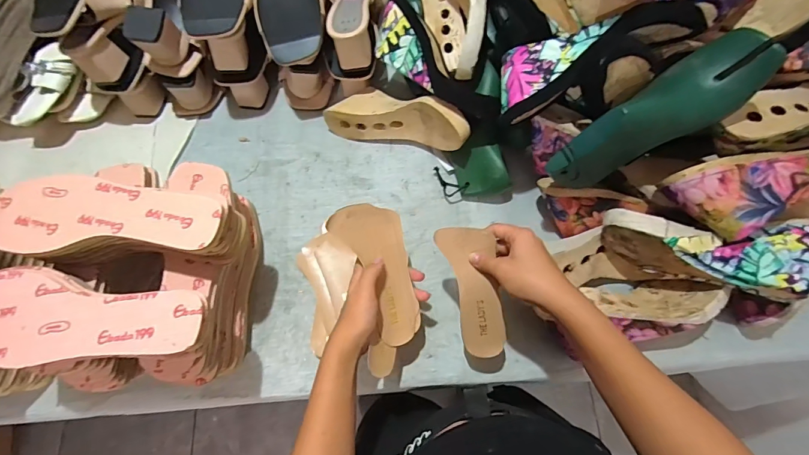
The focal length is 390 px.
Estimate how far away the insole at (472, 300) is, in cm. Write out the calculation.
Edges: (461, 227), (497, 356)
Actual size ≈ 15.4 cm
Apparent size = sqrt((497 - 461)^2 + (356 - 227)^2) = 134 px
Distance = focal length * actual size / apparent size = 390 * 15.4 / 134 = 44.8 cm
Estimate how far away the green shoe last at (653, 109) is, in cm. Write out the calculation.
Edges: (555, 182), (779, 43)
Actual size ≈ 28.9 cm
Apparent size = sqrt((779 - 555)^2 + (182 - 43)^2) = 264 px
Distance = focal length * actual size / apparent size = 390 * 28.9 / 264 = 42.7 cm
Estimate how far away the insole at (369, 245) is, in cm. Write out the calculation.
Edges: (344, 206), (411, 339)
Actual size ≈ 17.4 cm
Apparent size = sqrt((411 - 344)^2 + (339 - 206)^2) = 149 px
Distance = focal length * actual size / apparent size = 390 * 17.4 / 149 = 45.5 cm
